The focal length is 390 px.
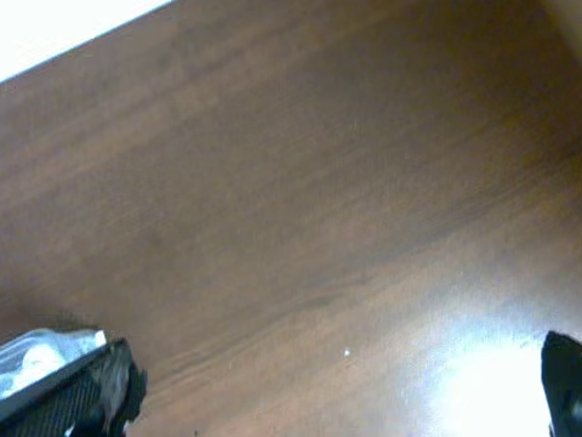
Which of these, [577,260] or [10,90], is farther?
[10,90]

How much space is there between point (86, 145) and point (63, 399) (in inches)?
18.69

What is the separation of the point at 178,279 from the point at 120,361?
0.379 meters

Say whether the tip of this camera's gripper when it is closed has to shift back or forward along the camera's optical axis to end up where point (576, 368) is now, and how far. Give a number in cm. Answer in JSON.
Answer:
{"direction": "back", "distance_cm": 2.3}

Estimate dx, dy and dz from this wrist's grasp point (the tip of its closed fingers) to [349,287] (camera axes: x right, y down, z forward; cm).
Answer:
(6.1, 4.5, 35.7)

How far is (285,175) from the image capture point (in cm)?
47.2

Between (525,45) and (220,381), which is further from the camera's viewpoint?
(525,45)

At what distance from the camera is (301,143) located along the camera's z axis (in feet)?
1.564

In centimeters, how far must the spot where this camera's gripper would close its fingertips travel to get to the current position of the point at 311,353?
36.9

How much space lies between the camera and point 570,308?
0.435 m

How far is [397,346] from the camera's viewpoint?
0.440 metres

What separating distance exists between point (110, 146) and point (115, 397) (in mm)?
451

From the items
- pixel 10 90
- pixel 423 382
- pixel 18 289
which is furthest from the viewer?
pixel 10 90

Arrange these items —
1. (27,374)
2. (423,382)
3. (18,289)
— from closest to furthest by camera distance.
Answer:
(27,374)
(423,382)
(18,289)

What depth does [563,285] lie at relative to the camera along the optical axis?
438mm

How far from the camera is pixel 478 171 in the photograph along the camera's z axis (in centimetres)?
46.1

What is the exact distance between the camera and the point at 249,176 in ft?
1.557

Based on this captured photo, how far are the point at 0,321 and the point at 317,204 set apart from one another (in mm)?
380

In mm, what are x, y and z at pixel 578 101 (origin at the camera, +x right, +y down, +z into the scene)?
(365, -149, 466)

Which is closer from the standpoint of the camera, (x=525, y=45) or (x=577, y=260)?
(x=577, y=260)

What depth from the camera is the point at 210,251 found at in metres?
0.465

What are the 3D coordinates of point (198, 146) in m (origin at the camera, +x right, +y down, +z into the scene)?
(-0.110, -0.087, 0.483)

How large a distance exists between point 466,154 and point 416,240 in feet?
0.408

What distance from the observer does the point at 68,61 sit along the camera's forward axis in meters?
0.506

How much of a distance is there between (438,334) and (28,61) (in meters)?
0.584

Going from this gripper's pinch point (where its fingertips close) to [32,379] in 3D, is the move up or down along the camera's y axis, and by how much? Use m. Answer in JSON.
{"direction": "down", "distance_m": 0.102}

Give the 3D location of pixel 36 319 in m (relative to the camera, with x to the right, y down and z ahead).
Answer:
(-0.285, 0.114, 0.464)
